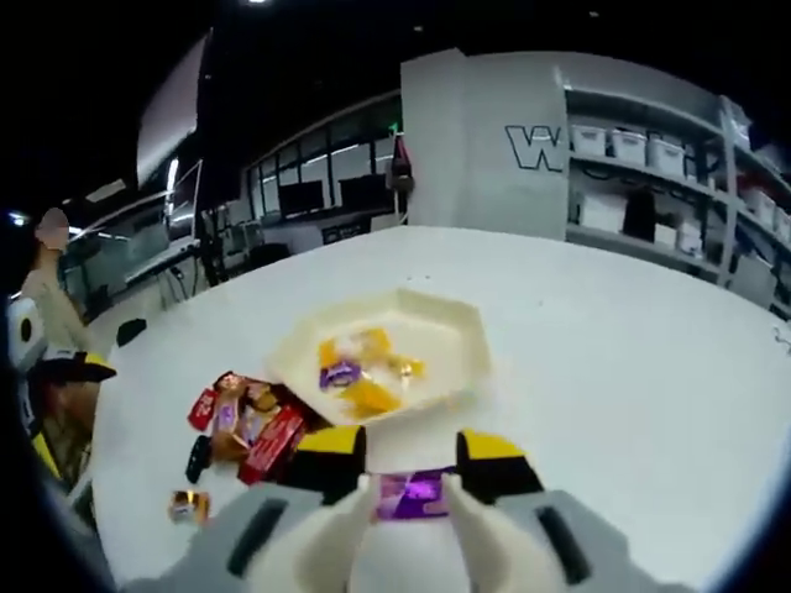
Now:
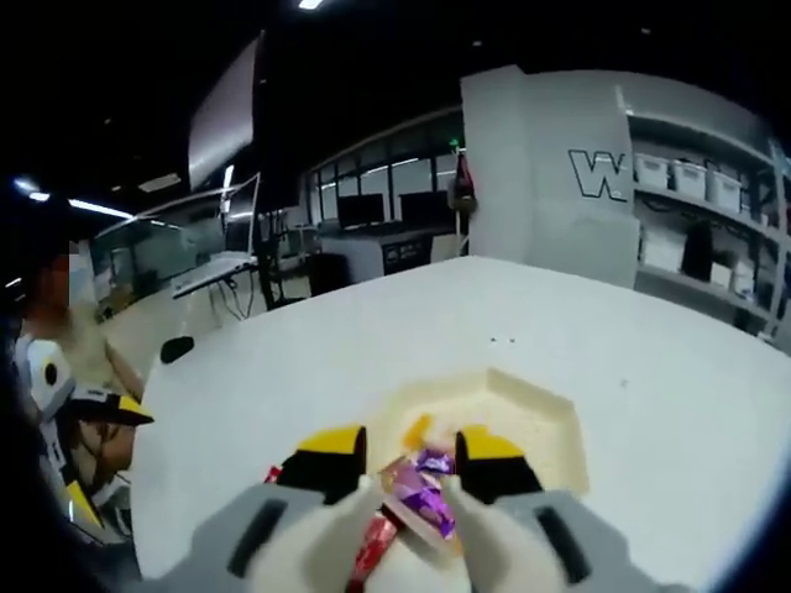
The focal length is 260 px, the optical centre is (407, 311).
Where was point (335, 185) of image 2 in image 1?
[276, 178]
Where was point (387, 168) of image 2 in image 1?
[327, 157]
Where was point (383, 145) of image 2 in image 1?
[323, 134]
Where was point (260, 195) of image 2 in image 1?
[202, 181]
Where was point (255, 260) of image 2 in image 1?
[198, 242]
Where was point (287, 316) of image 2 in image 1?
[233, 287]
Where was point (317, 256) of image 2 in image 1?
[259, 247]
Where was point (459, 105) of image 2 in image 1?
[397, 89]
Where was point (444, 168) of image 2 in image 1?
[383, 153]
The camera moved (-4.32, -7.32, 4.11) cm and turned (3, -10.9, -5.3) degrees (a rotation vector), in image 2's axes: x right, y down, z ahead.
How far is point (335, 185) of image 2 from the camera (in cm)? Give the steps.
Match in image 1: (276, 178)
Lens distortion: too large to triangulate
Estimated depth ≈ 450.1 cm
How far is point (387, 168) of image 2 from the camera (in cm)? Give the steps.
Match in image 1: (327, 157)
Lens distortion: too large to triangulate
Estimated depth ≈ 373.6 cm
